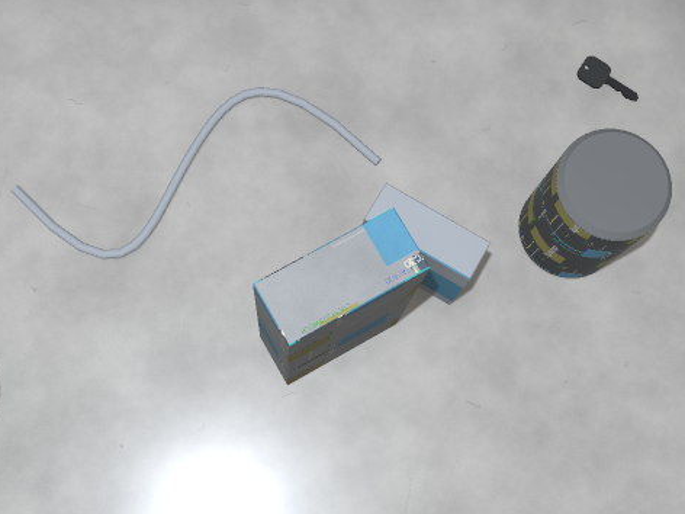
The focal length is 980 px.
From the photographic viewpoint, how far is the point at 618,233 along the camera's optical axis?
1.992ft

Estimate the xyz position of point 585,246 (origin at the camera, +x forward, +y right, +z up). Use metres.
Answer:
(0.632, 0.156, 0.007)

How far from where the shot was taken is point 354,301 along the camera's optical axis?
526mm

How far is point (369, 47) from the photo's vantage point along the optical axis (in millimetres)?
749

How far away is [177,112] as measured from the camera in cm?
72.7

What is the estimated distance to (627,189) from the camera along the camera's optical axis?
0.614 m

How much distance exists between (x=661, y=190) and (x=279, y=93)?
0.282m

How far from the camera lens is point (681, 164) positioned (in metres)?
0.740

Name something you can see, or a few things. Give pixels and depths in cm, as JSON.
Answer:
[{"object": "box", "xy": [338, 295], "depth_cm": 52.6}, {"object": "can", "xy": [595, 204], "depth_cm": 61.1}, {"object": "key", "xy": [603, 77], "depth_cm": 75.1}]

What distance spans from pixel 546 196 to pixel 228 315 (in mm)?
233

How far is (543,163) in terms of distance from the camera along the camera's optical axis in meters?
0.734

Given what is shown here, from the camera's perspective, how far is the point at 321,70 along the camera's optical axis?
742 millimetres

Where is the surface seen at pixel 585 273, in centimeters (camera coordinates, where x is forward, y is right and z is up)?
(69.7, 17.3, -1.2)
